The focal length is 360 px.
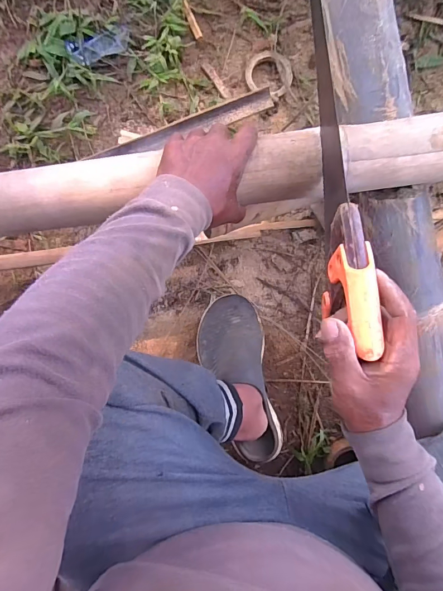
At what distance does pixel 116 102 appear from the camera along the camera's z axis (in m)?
0.64

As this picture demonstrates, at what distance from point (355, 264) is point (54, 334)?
24.8cm

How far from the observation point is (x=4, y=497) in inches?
6.04

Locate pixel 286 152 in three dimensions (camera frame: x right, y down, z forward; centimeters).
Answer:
(7.3, -16.1, 40.6)

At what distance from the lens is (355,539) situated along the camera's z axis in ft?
1.23

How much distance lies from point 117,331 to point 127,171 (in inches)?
8.83

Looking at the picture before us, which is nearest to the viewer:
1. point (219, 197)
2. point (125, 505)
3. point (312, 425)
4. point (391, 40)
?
point (125, 505)

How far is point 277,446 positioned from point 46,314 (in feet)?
1.52

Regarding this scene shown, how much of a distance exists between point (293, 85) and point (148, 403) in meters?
0.62

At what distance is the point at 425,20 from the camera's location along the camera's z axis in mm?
674

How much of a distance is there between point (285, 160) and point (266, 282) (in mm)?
261

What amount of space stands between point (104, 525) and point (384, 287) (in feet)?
1.03

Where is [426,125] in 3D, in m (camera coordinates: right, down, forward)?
(0.232, -0.191, 0.407)

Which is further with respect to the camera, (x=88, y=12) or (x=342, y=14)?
(x=88, y=12)

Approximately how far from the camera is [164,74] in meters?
0.63

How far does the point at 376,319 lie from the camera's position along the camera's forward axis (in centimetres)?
30.9

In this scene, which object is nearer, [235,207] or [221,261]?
[235,207]

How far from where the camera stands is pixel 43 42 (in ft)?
2.05

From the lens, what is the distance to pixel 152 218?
319mm

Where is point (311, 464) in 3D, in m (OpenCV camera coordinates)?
(0.150, 0.282, 0.601)

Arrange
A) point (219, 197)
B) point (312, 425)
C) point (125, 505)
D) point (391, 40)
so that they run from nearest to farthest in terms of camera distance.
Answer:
1. point (125, 505)
2. point (219, 197)
3. point (391, 40)
4. point (312, 425)

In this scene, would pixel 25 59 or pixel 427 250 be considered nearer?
pixel 427 250

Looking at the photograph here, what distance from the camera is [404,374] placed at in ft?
0.99
